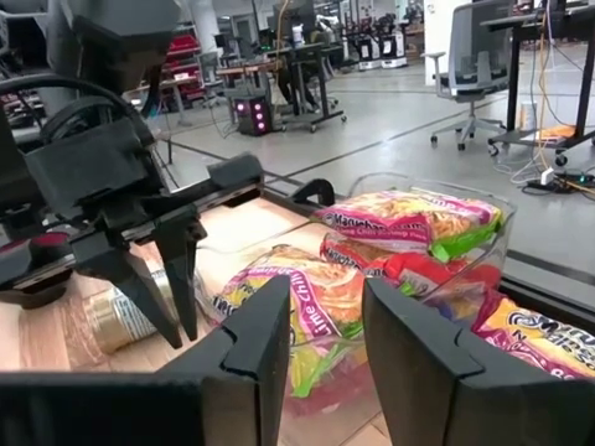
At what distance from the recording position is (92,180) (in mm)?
203

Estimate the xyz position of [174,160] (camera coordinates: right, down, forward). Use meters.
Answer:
(-1.403, -0.709, 4.563)

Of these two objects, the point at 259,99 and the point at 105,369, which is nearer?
the point at 105,369

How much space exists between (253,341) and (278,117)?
538.4 cm

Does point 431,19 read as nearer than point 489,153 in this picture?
No

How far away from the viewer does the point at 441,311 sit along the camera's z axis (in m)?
0.323

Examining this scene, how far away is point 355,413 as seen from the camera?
0.979 feet

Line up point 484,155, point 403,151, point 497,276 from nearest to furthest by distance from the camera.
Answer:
point 497,276 → point 484,155 → point 403,151

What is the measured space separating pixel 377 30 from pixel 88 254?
20.053 feet

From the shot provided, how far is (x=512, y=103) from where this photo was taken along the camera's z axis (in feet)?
10.803

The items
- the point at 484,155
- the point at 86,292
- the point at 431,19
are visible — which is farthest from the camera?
the point at 431,19

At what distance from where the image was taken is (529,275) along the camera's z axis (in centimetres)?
182.1

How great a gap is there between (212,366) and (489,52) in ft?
12.616

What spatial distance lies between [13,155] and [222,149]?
4.255m

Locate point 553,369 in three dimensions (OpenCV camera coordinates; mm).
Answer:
(155, 89, 246)

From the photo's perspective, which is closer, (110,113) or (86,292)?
(110,113)

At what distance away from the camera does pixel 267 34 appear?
4.850 metres

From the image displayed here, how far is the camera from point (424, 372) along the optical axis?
0.225ft

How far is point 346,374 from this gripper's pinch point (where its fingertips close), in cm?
19.6

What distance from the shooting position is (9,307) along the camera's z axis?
514 mm

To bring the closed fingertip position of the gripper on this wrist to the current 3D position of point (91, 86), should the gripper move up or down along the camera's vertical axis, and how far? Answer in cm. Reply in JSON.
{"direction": "up", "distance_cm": 9.7}

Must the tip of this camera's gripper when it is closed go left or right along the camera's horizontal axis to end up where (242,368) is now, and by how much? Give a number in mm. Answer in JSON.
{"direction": "left", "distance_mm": 17}

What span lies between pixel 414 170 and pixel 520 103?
1.099 m

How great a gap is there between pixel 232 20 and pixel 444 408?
5.485 metres

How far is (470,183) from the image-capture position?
2.849m

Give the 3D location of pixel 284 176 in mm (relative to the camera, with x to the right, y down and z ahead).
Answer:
(-117, -404, 3535)

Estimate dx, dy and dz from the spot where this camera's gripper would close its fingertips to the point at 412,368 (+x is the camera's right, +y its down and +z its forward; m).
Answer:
(0.012, 0.007, -0.036)
